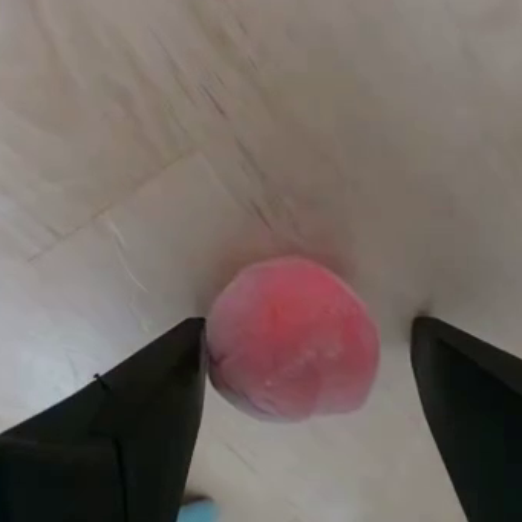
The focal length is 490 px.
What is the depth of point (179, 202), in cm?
9.5
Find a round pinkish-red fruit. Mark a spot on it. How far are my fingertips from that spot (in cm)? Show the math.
Where the fingertips would meet: at (307, 337), depth ≈ 10.9 cm
Round pinkish-red fruit: at (293, 339), depth ≈ 9.2 cm
Ahead = object depth - fingertip depth = 9.2 - 10.9 = -1.7 cm
Right of the fingertips ≈ -0.4 cm
Down from the fingertips ≈ -0.3 cm
Distance = √(ahead² + right² + down²) = √((-1.7)² + (-0.4)² + (-0.3)²) = 1.8 cm
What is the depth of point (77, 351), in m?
0.117
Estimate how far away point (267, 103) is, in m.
0.084
